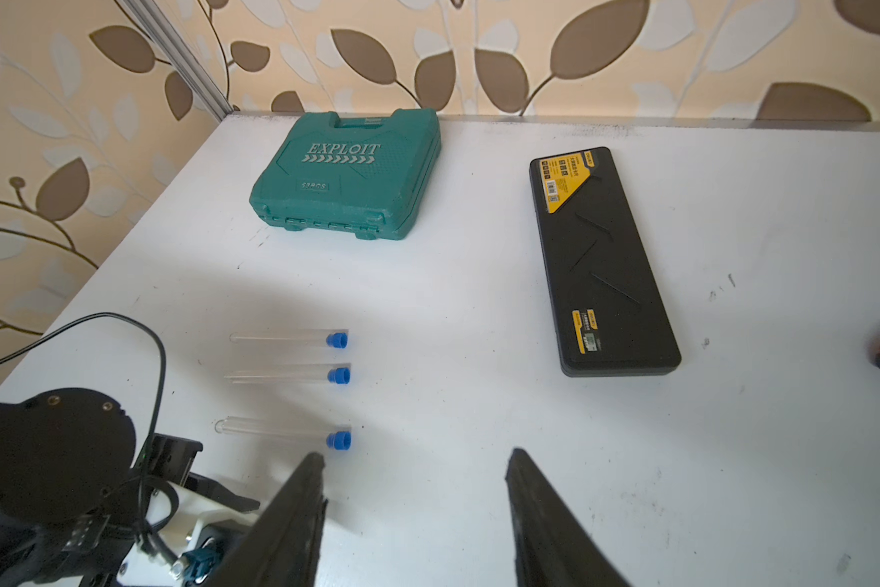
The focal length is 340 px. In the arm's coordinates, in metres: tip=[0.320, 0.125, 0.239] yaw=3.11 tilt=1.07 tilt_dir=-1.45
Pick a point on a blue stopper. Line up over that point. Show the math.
Blue stopper: at (338, 441)
Going straight down, the gripper lands at: (481, 505)
Gap right in the picture ≈ -0.134 m
Gap up in the picture ≈ 0.050 m
Picture right, in the arm's axes = (cos(yaw), sin(yaw)) = (cos(3.11), sin(3.11)) = (-1.000, 0.032)
Picture up, in the arm's axes = (-sin(yaw), cos(yaw)) = (-0.032, -1.000)
Move = gap right · picture right + gap up · picture up = -0.134 · (-1.000, 0.032) + 0.050 · (-0.032, -1.000) = (0.132, -0.054) m
New position = tip + move = (0.320, 0.125) + (0.132, -0.054) = (0.452, 0.071) m
Distance to move = √(0.132² + (-0.054)²) = 0.143 m
Lined up before moving (within 0.02 m)? 0.143 ≥ 0.02, so no
